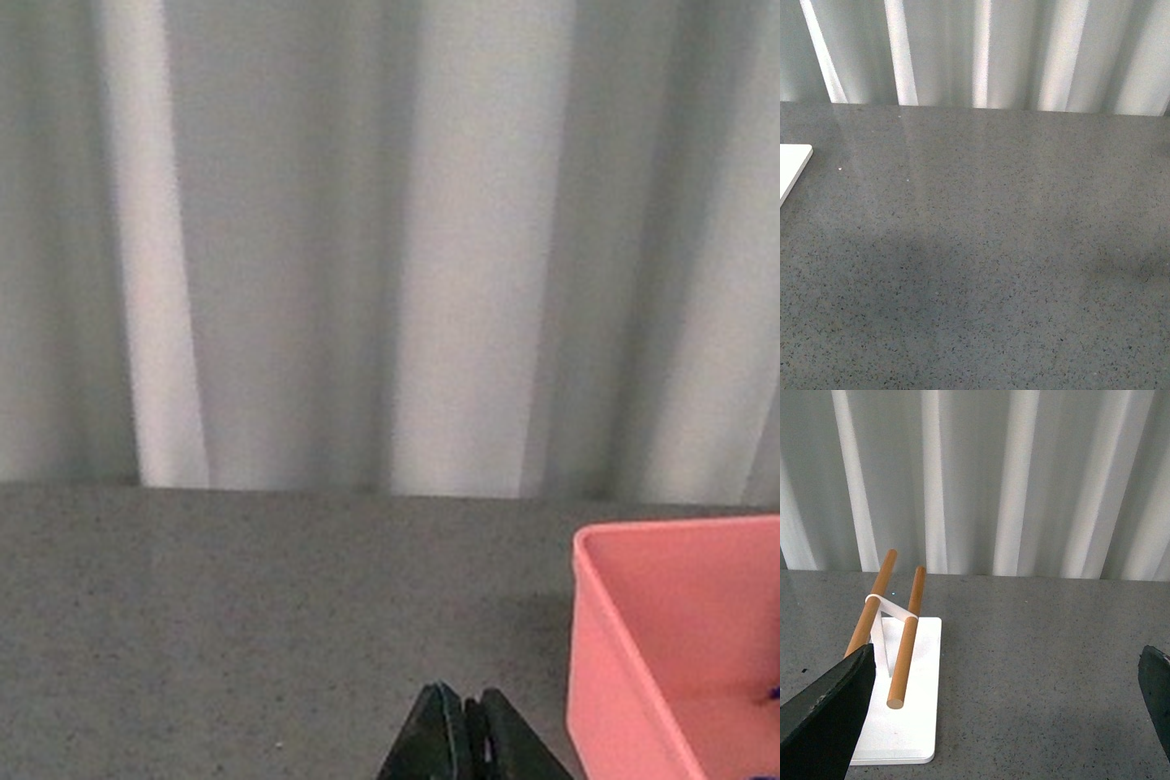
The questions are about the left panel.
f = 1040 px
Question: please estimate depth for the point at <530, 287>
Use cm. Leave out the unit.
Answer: 59.2

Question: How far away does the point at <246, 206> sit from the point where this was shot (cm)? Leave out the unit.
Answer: 57.8

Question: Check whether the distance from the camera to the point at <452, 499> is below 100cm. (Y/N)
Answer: Y.

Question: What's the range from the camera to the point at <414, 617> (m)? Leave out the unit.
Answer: 0.545

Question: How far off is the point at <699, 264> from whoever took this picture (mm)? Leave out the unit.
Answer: 603

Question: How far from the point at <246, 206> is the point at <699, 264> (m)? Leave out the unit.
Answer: 0.258

